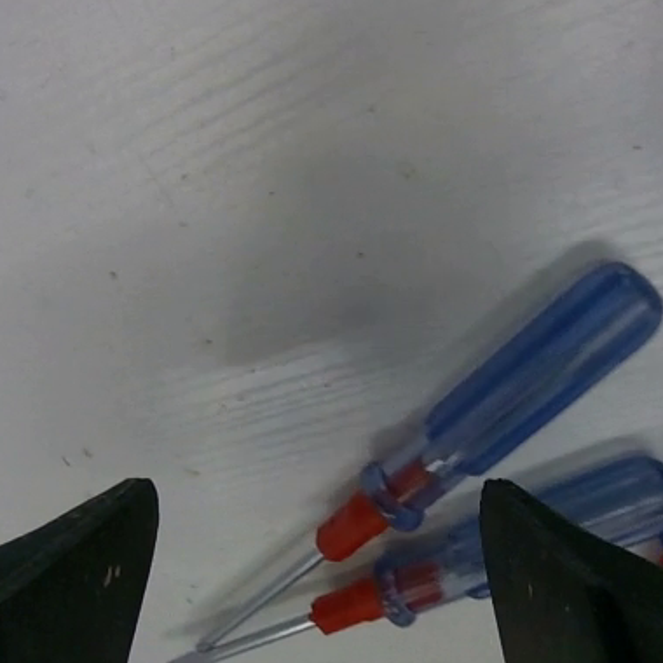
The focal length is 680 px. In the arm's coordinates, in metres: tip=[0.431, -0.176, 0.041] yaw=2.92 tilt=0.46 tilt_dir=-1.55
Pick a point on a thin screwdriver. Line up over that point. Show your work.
Thin screwdriver: pixel (608, 313)
Where the gripper would land: (335, 427)
Error right in the image ~ 0.060 m
Error up in the image ~ 0.037 m
Image right, in the arm's axes = (cos(yaw), sin(yaw)) = (cos(2.92), sin(2.92)) = (-0.976, 0.220)
Image up, in the arm's axes = (-sin(yaw), cos(yaw)) = (-0.220, -0.976)
Move = error right * image right + error up * image up = 0.060 * (-0.976, 0.220) + 0.037 * (-0.220, -0.976) = (-0.067, -0.023) m
Target = tip + move = (0.431, -0.176) + (-0.067, -0.023) = (0.364, -0.199) m
Distance to move = sqrt((-0.067)**2 + (-0.023)**2) = 0.071 m
Lined up before the move (within 0.02 m)? 0.071 >= 0.02, so no
